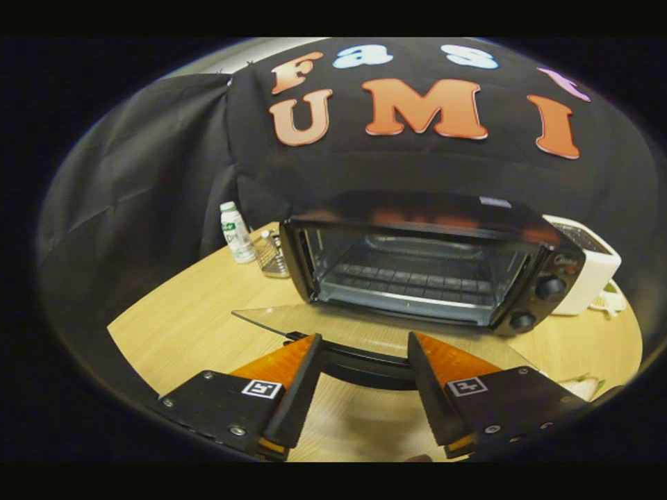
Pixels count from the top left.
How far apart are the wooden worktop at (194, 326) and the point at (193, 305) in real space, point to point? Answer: 8.4 centimetres
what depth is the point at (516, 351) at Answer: 22.0 centimetres
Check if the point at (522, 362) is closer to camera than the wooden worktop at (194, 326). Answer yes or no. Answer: yes
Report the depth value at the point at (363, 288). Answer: 35.7 centimetres
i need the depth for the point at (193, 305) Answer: 45.7 centimetres
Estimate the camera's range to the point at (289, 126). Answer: 73.2 centimetres
